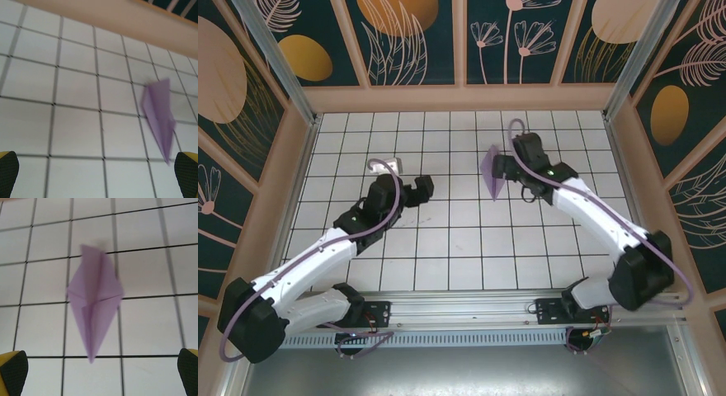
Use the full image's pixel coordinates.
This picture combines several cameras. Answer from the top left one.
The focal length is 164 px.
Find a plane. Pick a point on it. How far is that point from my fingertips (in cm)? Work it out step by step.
Where the fingertips would meet: at (96, 159), depth ≈ 9.4 cm
Plane: at (160, 115), depth ≈ 39.6 cm
Forward = object depth − fingertip depth = 39.6 − 9.4 = 30.2 cm
Right of the fingertips ≈ 16.0 cm
Down from the fingertips ≈ 0.4 cm
Distance = √(forward² + right² + down²) = √(30.2² + 16.0² + 0.4²) = 34.2 cm
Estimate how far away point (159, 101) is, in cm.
40.7
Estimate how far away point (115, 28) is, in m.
0.537
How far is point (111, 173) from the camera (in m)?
0.292
